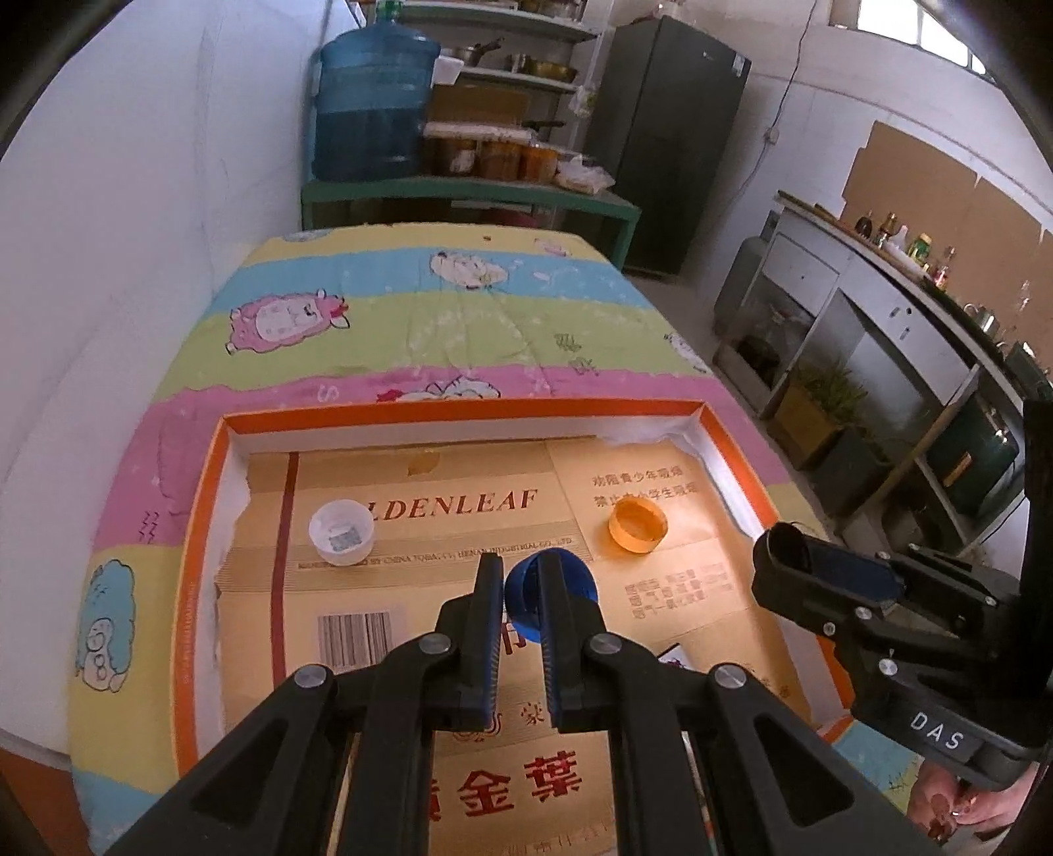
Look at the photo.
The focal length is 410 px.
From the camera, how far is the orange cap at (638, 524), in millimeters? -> Roughly 208 millimeters
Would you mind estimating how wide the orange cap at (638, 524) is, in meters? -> Roughly 0.031 meters
